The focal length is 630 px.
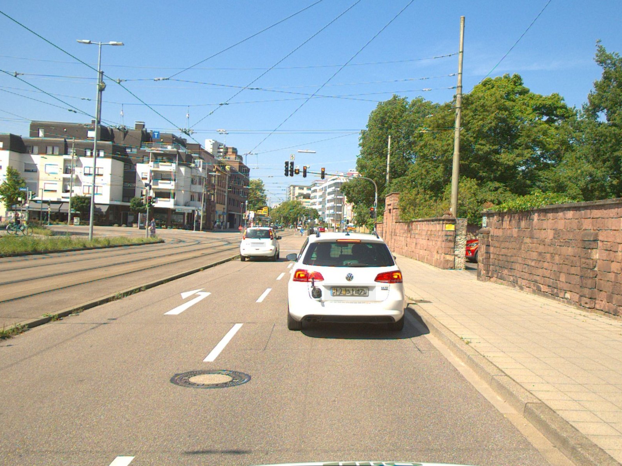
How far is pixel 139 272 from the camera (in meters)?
19.6

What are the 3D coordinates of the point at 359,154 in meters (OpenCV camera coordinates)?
(5.06, -7.72, 64.53)

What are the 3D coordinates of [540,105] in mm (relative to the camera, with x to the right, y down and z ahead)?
(19287, -10184, 51784)

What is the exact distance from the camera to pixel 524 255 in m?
15.5

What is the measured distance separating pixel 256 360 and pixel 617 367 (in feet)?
13.0

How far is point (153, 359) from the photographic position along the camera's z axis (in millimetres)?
7387

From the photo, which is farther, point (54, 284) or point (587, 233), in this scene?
point (54, 284)

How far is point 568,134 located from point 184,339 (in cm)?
4375

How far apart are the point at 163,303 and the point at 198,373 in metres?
6.48

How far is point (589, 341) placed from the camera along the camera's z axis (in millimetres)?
8060

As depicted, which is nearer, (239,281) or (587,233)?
(587,233)

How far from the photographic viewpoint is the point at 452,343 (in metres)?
8.28

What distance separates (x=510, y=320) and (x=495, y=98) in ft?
131

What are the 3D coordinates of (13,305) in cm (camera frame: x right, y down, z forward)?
(-531, 124, 1147)

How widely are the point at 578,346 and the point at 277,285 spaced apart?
10.2m

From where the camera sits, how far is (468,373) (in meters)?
6.66

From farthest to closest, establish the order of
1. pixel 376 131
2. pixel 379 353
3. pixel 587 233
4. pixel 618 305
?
pixel 376 131 → pixel 587 233 → pixel 618 305 → pixel 379 353

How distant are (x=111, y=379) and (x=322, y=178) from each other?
42.8 metres

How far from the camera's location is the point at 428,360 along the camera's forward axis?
24.0ft

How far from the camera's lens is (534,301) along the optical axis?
12.6 meters

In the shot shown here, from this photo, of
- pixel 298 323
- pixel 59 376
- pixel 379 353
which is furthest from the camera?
pixel 298 323

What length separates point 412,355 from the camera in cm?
762
